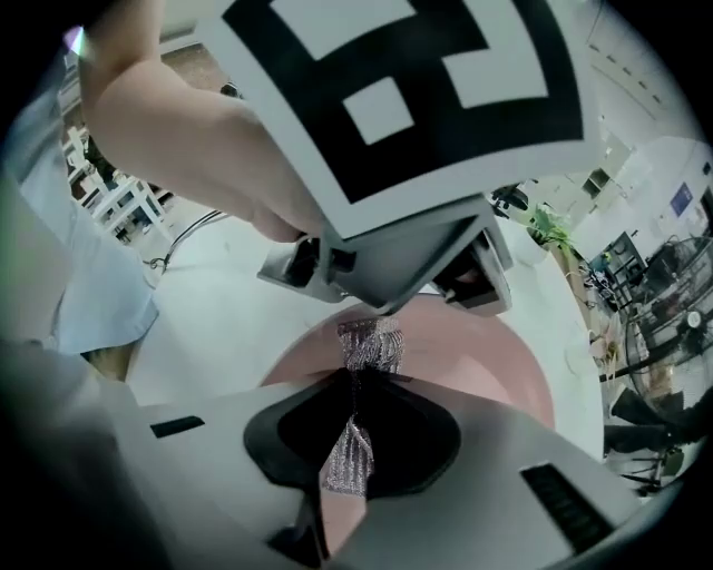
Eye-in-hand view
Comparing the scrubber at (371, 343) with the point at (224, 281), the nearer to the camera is the scrubber at (371, 343).
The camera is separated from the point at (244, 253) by 18 centimetres.
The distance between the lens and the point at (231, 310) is 14 centimetres.
